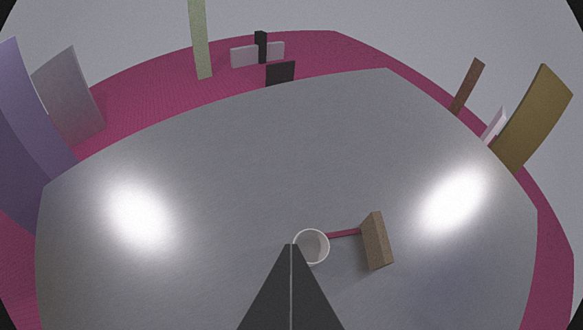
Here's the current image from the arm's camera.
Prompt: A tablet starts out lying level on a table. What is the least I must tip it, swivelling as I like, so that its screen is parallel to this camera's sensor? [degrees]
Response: about 40°

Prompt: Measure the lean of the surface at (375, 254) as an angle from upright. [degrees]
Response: about 0°

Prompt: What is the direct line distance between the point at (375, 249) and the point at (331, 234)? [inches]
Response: about 3.2 in

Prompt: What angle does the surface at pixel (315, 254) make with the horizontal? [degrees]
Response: about 0°

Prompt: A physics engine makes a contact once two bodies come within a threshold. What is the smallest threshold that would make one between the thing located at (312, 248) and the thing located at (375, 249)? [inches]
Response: about 3.1 in

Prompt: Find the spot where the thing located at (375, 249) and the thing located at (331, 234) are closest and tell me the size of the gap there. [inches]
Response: about 0.2 in

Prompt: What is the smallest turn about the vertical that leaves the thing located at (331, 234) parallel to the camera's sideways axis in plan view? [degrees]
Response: about 8°

